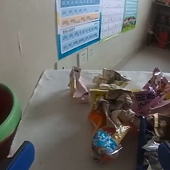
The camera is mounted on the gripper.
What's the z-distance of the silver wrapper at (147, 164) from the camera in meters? 0.198 m from the camera.
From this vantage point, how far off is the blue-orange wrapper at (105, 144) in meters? That's 0.195 m.
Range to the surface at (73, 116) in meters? That's 0.327 m.
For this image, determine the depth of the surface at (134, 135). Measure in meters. Maybe 0.279 m.
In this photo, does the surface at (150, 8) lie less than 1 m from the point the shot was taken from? No
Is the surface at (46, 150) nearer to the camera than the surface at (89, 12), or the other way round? The surface at (46, 150) is closest.
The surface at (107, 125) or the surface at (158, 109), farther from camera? The surface at (158, 109), it's more distant.
